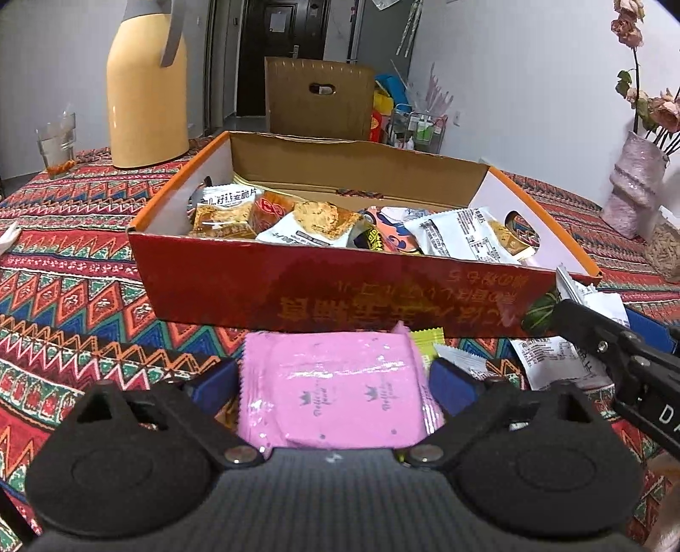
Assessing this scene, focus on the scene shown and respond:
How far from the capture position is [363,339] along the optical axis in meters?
0.15

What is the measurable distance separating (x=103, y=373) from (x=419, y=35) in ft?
9.91

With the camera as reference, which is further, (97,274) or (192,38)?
(192,38)

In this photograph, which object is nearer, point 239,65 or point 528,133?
point 528,133

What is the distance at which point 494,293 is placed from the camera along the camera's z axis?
18.0 centimetres

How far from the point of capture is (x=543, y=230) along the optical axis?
9.90 inches

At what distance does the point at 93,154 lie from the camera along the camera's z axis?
452 millimetres

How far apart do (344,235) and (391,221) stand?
0.07 meters

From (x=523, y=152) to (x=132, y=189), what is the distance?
1.32 meters

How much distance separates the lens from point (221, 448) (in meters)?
0.06

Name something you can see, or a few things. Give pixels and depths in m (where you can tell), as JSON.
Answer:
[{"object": "glass", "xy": [58, 145]}, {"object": "yellow-green packet", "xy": [427, 340], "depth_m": 0.183}, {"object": "pink snack packet", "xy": [340, 382], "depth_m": 0.132}, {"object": "jar", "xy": [665, 251]}, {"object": "yellow thermos jug", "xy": [147, 106], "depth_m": 0.347}]

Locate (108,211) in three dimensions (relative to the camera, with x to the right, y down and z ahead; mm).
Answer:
(-262, -84, 291)

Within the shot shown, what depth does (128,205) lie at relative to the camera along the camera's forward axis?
1.000 ft

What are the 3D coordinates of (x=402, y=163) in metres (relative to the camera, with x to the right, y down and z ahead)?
(0.078, -0.140, 0.346)

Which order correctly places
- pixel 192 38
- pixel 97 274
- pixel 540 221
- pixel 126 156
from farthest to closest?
pixel 192 38
pixel 126 156
pixel 540 221
pixel 97 274

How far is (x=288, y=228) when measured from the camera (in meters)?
0.21

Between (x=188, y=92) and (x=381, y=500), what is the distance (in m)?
3.14

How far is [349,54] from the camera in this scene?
7.473 ft
